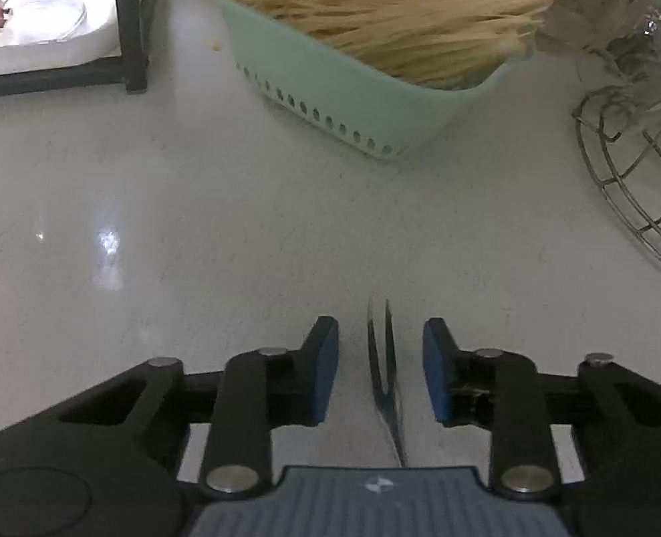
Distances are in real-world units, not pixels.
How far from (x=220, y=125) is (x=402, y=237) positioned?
0.101 metres

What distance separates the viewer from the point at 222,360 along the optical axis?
174 millimetres

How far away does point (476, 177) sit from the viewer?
9.35 inches

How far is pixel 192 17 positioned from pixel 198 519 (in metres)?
0.288

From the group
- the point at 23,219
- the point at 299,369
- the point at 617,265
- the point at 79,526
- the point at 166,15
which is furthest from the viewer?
the point at 166,15

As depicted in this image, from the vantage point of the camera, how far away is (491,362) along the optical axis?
0.324 ft

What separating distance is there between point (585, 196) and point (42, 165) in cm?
27.5

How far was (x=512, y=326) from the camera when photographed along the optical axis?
198 mm

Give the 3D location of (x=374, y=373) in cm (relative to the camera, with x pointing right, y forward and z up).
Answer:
(1.6, 18.1, -3.8)

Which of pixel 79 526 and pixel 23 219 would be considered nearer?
pixel 79 526

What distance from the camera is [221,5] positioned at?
0.596 feet

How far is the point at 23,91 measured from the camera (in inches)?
8.35

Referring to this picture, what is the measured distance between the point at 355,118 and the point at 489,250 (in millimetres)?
83

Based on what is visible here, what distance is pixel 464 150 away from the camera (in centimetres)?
24.6

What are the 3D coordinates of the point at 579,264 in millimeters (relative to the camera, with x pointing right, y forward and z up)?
(119, 221, 0)

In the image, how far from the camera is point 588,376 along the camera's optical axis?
8.8 cm

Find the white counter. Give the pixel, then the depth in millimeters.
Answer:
(115, 222), 194 millimeters

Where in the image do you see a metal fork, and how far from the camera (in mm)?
(385, 398), 176 mm

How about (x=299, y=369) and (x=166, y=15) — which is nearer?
(x=299, y=369)
